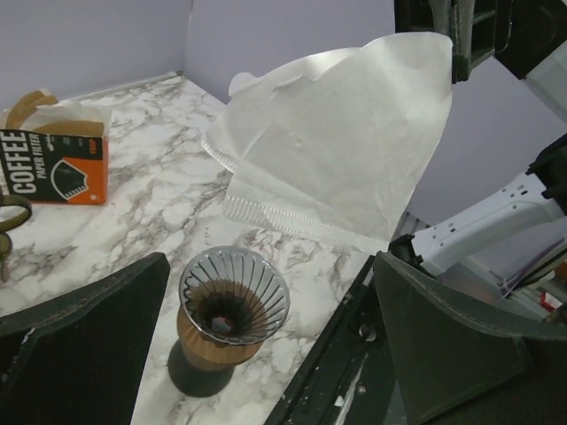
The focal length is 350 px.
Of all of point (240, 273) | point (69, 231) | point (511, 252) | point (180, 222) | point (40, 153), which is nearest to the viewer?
point (240, 273)

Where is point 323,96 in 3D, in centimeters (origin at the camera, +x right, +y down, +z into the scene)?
(1.4, -4.5, 13.0)

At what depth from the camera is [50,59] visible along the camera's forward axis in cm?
67.8

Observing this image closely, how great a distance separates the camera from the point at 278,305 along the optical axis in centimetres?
36.0

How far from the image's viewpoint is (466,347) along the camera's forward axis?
0.07 meters

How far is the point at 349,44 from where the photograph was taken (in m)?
0.75

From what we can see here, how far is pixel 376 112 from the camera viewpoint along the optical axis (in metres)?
0.14

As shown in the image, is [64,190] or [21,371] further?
[64,190]

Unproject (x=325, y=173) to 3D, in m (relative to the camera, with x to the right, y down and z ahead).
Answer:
(0.016, -0.018, 0.144)

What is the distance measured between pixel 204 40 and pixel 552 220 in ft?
2.93

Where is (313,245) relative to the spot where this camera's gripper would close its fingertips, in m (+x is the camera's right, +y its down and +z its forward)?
(0.061, 0.040, 0.556)

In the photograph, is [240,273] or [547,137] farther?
[547,137]

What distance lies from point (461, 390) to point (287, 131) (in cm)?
9.6

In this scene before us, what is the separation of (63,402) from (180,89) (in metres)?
0.96

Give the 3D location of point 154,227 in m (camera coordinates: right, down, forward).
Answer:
(-0.230, 0.018, 0.604)

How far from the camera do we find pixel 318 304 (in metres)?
0.61

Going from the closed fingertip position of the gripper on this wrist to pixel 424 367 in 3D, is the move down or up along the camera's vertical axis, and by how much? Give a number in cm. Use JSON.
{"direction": "down", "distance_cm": 2.4}

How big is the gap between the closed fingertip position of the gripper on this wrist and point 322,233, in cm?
2.7

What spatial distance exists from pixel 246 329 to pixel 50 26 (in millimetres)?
679

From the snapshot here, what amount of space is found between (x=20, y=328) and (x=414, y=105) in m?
0.16

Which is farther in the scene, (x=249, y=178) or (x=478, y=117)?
(x=478, y=117)

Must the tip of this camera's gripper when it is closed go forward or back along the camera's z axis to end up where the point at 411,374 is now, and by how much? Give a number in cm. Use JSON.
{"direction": "back", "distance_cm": 4.2}

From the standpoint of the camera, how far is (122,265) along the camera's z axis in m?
0.53

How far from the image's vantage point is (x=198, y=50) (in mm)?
963

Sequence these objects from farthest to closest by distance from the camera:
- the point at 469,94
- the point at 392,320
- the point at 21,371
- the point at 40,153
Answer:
the point at 469,94 → the point at 40,153 → the point at 392,320 → the point at 21,371

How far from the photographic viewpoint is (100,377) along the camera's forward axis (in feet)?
0.31

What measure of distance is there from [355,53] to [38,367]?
13.4cm
